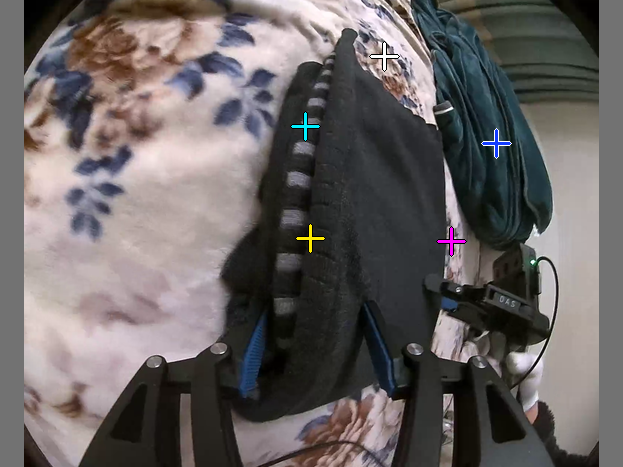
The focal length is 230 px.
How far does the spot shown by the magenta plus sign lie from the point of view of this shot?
I'd say 41.1 cm.

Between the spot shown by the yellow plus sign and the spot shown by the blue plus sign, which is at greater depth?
Looks like the spot shown by the blue plus sign.

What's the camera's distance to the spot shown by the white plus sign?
24.3 cm from the camera.

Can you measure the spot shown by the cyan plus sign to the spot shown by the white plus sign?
That's roughly 26.3 cm.

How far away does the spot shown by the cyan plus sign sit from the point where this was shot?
Around 11.1 cm.

